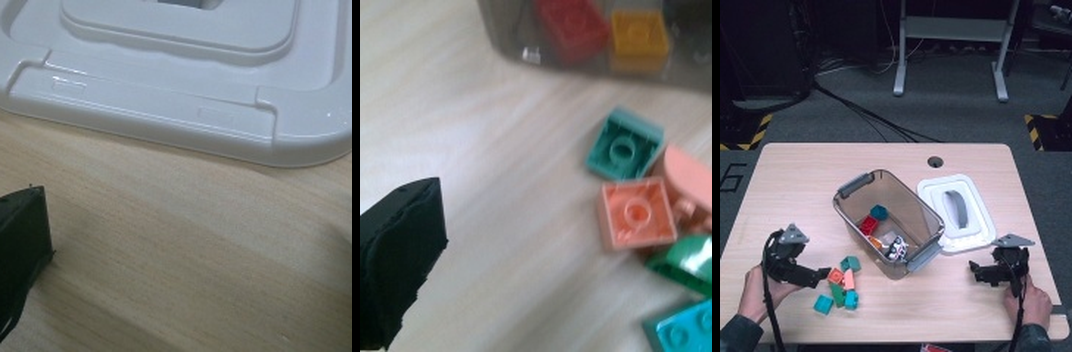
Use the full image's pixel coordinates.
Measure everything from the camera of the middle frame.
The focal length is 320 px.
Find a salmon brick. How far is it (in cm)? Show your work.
Position in the image: (638, 214)
Endpoints: (599, 219), (669, 208)
Span in the image = √((669 - 599)² + (219 - 208)²) = 71 px
True span ≈ 3.5 cm
Depth = focal length × true span / span in the image = 320 × 3.5 / 71 = 15.8 cm
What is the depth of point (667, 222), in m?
0.155
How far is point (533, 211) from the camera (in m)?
0.177
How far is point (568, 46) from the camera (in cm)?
18.8
